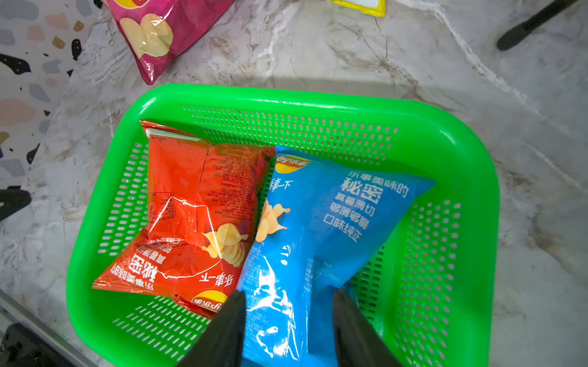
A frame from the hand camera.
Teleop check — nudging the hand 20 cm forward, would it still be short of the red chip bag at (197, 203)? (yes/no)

no

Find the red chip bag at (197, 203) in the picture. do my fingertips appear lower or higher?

lower

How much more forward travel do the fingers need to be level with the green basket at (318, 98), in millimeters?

142 mm

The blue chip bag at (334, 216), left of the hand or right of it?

right

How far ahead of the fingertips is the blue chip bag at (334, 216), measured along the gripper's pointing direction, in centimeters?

7.8 cm

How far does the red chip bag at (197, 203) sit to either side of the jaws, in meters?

left 0.097 m

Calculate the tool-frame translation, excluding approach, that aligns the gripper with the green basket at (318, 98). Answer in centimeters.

right 2.5 cm, up 6.7 cm

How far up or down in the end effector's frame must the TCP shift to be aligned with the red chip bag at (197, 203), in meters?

down 0.026 m

